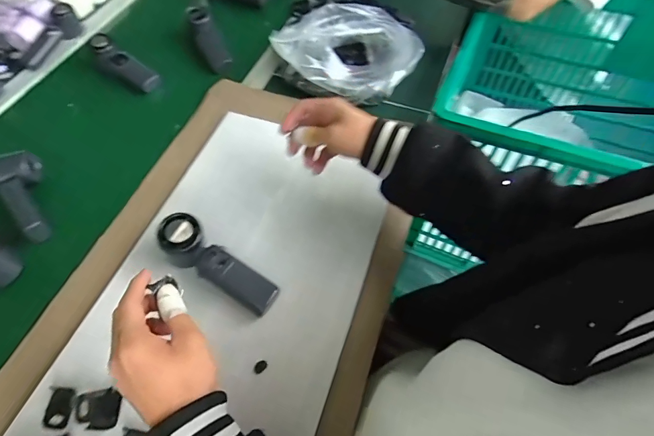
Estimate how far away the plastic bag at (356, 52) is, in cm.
66.6
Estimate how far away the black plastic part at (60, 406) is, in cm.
41.8
